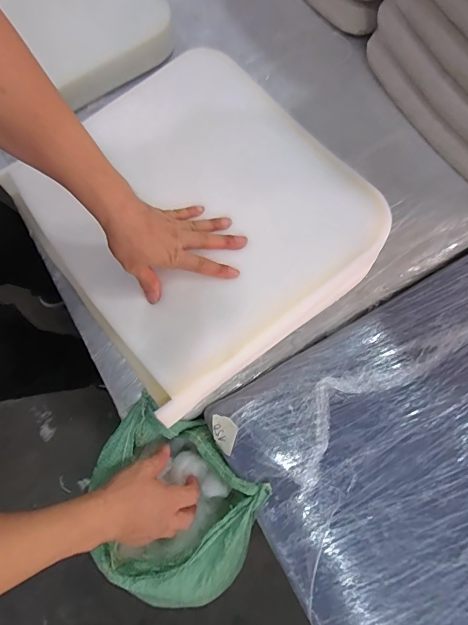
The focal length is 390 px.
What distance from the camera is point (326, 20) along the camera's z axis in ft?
2.582

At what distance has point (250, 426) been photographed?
0.561 meters

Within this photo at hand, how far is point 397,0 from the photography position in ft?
2.044

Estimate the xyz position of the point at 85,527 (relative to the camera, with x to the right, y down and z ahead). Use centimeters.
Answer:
(-16.5, 23.7, 42.9)

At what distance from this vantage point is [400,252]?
65.2cm

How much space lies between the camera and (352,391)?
572 mm

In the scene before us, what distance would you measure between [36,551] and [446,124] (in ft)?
2.720

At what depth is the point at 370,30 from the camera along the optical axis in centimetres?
74.3

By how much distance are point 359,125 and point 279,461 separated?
0.629m

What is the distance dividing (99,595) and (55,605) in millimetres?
117

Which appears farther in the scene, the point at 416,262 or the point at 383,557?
the point at 416,262

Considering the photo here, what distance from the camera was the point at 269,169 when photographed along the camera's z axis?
0.597 meters

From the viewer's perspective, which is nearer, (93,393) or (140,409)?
(140,409)

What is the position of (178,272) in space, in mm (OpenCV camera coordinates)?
(-78, -56, 539)

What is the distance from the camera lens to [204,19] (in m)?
0.814

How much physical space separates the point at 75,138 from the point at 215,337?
278 millimetres

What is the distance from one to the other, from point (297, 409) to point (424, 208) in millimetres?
419

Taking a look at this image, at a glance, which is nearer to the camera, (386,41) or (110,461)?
(110,461)

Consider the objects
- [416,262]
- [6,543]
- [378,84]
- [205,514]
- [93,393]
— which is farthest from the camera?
[93,393]

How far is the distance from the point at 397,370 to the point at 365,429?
0.099 m

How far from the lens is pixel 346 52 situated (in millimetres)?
781

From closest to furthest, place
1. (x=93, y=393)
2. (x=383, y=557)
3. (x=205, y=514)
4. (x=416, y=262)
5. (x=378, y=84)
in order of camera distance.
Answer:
1. (x=383, y=557)
2. (x=205, y=514)
3. (x=416, y=262)
4. (x=378, y=84)
5. (x=93, y=393)

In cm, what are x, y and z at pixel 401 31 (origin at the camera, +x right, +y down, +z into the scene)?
(28.1, -47.2, 64.1)
